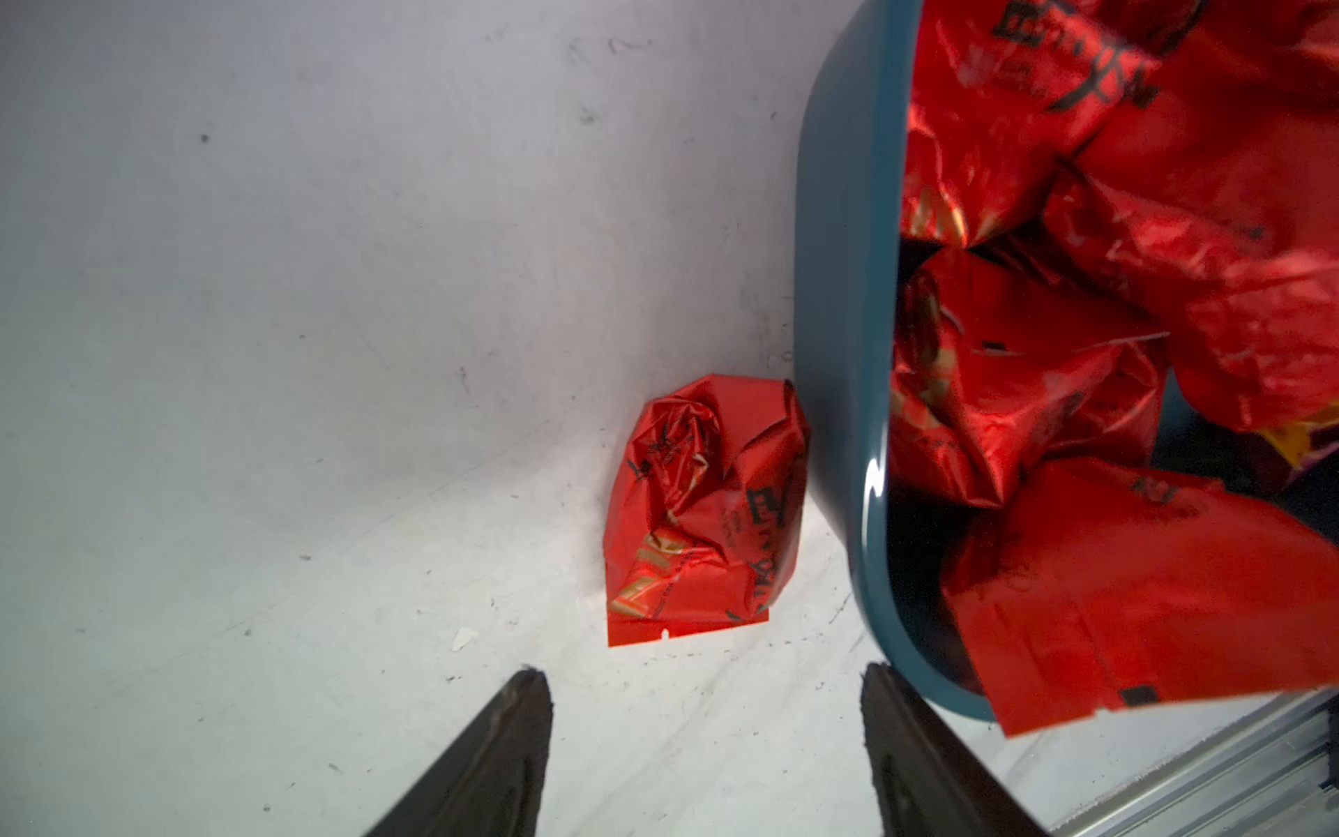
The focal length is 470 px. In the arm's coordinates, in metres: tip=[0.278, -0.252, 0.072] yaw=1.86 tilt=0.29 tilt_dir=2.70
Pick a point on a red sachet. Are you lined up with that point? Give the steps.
Red sachet: at (706, 507)
Where the gripper would land: (661, 603)
Error right in the image ~ 0.010 m
Error up in the image ~ 0.026 m
Image right, in the arm's axes = (cos(yaw), sin(yaw)) = (cos(1.86), sin(1.86)) = (-0.285, 0.958)
Image up, in the arm's axes = (-sin(yaw), cos(yaw)) = (-0.958, -0.285)
Move = error right * image right + error up * image up = 0.010 * (-0.285, 0.958) + 0.026 * (-0.958, -0.285) = (-0.028, 0.002) m
New position = tip + move = (0.278, -0.252) + (-0.028, 0.002) = (0.250, -0.250) m
Distance to move = sqrt((-0.028)**2 + 0.002**2) = 0.028 m
Lined up (within 0.02 m)? 0.028 >= 0.02, so no
